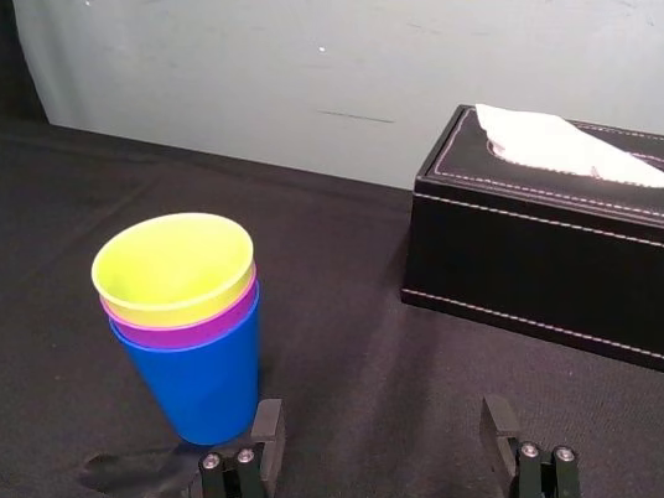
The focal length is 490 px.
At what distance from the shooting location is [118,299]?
0.182m

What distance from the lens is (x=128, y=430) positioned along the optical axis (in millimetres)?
254

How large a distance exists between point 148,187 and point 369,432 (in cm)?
31.8

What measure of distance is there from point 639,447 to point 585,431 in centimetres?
2.6

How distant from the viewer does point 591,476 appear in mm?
228

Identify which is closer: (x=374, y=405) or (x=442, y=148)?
(x=374, y=405)

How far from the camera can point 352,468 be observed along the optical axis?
0.770ft

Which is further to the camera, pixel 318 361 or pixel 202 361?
pixel 318 361

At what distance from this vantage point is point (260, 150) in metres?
0.809

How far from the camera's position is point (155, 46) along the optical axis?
77.5 centimetres

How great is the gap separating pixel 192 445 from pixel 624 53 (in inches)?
23.20

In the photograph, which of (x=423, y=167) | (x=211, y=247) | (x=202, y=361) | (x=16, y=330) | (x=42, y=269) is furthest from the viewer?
(x=42, y=269)

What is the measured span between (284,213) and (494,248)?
0.652 ft

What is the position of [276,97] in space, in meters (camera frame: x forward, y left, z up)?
(0.741, 0.082, 0.228)

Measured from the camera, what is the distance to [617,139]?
31.1cm

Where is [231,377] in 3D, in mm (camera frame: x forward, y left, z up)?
(217, 45, -57)

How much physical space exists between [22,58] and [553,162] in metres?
0.782

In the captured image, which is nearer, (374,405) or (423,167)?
(374,405)

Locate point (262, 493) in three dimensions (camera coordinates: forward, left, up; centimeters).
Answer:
(14.0, 2.0, -7.1)

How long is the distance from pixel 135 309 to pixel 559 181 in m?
0.226

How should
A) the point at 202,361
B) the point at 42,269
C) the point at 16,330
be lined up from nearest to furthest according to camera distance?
the point at 202,361, the point at 16,330, the point at 42,269

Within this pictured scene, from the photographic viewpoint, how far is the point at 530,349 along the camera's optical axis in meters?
0.294

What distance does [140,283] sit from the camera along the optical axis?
0.221 metres
